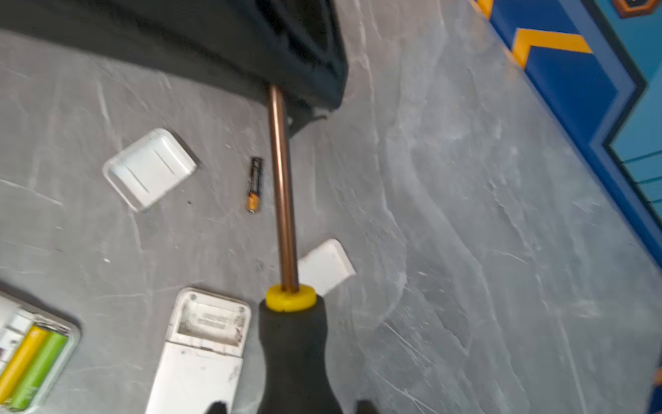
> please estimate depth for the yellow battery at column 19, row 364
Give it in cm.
I'd say 17.1 centimetres.
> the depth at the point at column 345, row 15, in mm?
366 millimetres, roughly.
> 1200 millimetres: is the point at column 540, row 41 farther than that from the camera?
no
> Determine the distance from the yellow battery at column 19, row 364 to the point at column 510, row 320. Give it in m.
The distance is about 0.437 metres.
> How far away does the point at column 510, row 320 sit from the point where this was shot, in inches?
15.3 inches.
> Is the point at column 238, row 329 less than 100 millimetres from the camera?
no
